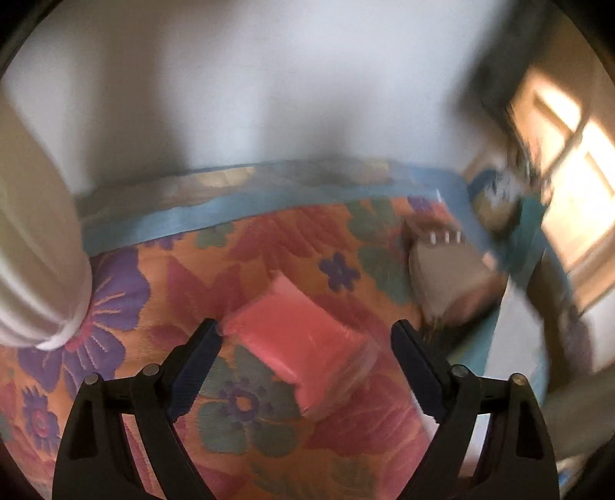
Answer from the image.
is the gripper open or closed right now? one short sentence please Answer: the gripper is open.
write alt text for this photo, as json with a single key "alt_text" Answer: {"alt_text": "a robot gripper's two black fingers on either side of a pinkish-red object on an orange floral surface, with a white wall behind"}
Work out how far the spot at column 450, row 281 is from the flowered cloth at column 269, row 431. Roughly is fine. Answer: about 15 cm
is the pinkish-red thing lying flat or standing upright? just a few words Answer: lying flat
